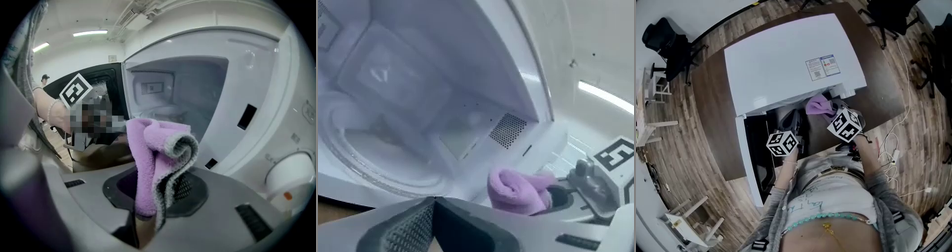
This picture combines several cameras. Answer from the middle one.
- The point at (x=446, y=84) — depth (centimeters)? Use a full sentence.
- The photo places the point at (x=446, y=84) at a depth of 36.4 cm.
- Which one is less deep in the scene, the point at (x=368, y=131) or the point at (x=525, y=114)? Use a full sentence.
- Looking at the point at (x=368, y=131) and the point at (x=525, y=114), what sits nearer the lens is the point at (x=368, y=131).
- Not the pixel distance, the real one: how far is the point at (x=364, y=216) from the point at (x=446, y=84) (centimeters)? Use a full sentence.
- distance from the point at (x=364, y=216) to the point at (x=446, y=84) is roughly 35.7 cm
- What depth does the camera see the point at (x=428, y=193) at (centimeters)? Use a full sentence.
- The point at (x=428, y=193) has a depth from the camera of 16.0 cm.
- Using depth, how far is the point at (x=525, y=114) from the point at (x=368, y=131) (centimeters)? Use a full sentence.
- Measured in 3D, the distance from the point at (x=525, y=114) to the point at (x=368, y=131) is 25.8 cm.
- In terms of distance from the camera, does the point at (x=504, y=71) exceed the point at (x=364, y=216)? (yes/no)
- Yes
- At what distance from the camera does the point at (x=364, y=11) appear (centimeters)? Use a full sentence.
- The distance between the lens and the point at (x=364, y=11) is 13.4 cm.
